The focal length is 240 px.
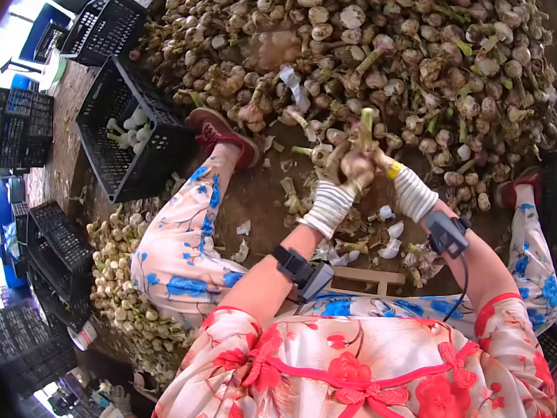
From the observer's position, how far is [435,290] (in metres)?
0.52

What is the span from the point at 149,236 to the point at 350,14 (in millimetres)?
599

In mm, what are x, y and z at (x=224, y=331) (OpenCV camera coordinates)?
(-70, 147, 253)

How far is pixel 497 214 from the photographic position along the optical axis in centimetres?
46.2

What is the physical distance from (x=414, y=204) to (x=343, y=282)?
366 millimetres

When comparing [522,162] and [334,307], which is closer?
[334,307]

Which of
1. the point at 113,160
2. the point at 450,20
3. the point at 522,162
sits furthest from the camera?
the point at 113,160

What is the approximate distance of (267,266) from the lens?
328 millimetres

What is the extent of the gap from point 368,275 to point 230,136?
0.52 meters

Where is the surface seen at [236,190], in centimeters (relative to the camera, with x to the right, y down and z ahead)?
(-12.1, -5.3, 67.1)

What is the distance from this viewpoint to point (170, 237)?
37.7cm

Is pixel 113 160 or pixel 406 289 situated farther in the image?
pixel 113 160

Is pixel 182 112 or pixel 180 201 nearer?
pixel 180 201

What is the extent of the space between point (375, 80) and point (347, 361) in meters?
0.55

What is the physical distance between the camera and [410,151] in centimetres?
53.1

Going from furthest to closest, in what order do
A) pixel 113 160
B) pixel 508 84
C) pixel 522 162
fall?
1. pixel 113 160
2. pixel 522 162
3. pixel 508 84

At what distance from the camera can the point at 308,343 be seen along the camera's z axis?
0.20 m

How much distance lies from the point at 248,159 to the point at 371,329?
532 mm

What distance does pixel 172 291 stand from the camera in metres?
0.34

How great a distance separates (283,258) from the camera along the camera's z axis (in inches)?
13.09

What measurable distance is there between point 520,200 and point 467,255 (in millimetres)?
368

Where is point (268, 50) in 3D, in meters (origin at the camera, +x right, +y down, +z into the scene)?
(-0.043, -0.423, 0.532)

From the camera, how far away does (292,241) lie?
343 mm
